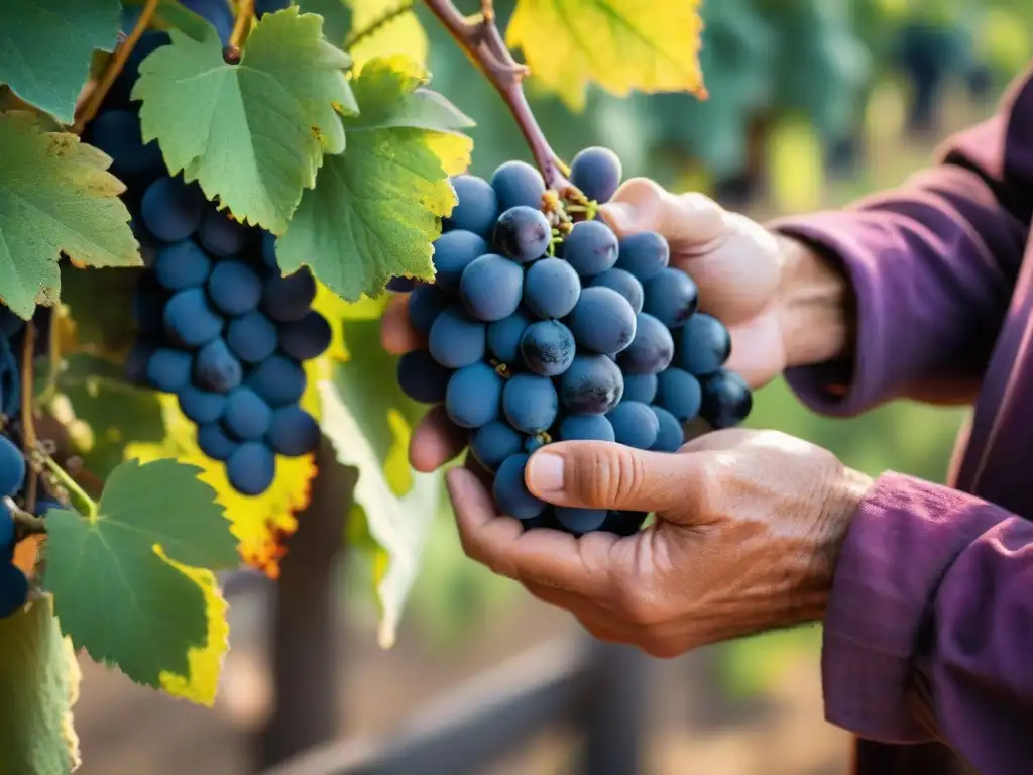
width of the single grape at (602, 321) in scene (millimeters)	20
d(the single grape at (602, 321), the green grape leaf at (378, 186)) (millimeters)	84
